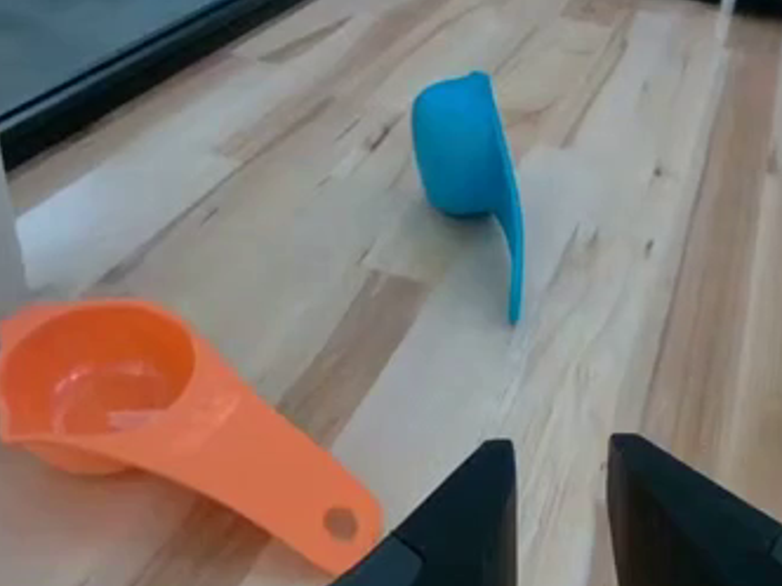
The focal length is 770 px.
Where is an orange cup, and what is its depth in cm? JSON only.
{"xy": [118, 396], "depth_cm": 26.1}
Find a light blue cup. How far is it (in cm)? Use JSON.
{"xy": [465, 163], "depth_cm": 34.4}
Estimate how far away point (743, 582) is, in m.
0.06
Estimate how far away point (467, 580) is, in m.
0.07
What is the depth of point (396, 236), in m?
0.36
